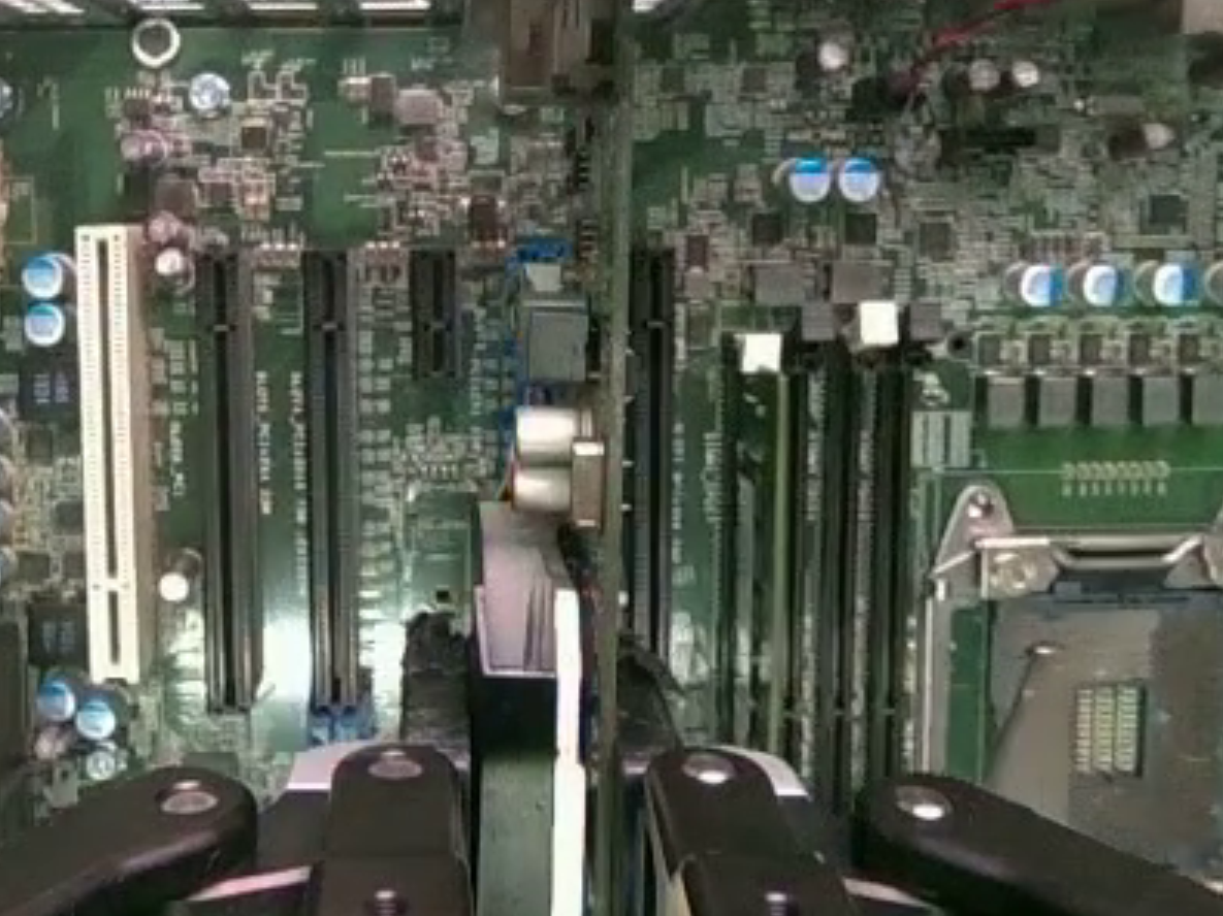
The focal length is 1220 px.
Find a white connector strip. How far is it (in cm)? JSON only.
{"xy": [119, 515], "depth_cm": 22.7}
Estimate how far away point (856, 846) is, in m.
0.100
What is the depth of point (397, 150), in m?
0.236
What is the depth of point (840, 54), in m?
0.222
